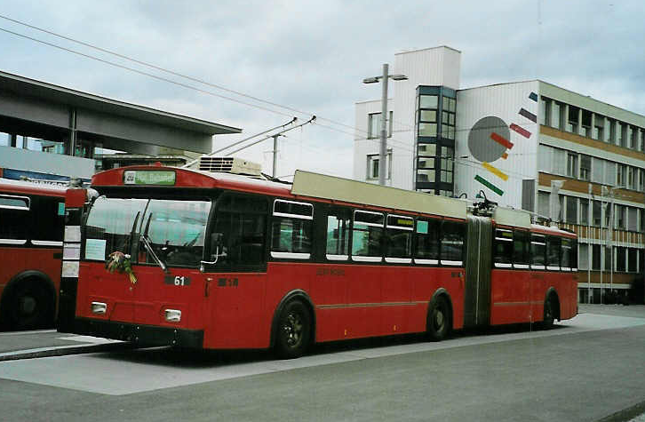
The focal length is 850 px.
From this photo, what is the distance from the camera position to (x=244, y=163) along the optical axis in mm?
13277

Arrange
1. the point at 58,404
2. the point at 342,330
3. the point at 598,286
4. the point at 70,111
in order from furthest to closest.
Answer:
the point at 598,286 → the point at 70,111 → the point at 342,330 → the point at 58,404

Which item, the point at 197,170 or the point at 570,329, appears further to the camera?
the point at 570,329

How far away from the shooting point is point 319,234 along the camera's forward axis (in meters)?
14.4

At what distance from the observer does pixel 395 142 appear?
56.8 meters

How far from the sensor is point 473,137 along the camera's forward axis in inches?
2015

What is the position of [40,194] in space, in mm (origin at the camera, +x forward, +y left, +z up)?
(16174, 5359, 322)

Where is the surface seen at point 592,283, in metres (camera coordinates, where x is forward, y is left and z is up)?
(55.71, -17.74, -4.79)

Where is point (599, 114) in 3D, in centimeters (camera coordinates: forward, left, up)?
(5815, -1905, 667)

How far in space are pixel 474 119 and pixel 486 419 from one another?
1711 inches

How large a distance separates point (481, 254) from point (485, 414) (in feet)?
35.7

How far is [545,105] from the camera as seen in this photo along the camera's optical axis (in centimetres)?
5289

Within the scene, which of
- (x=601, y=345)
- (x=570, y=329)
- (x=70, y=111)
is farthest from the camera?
(x=70, y=111)

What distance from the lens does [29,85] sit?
30.6m

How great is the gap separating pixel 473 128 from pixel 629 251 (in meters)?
17.8

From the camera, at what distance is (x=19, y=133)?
115 feet

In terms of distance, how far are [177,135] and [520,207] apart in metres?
22.0

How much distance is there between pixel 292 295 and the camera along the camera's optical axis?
534 inches

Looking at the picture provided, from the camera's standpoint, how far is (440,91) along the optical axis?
52.4 m

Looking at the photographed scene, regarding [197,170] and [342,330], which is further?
[342,330]

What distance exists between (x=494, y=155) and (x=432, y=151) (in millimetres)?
22677

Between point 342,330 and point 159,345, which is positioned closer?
point 159,345

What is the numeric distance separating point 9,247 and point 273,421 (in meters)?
9.03
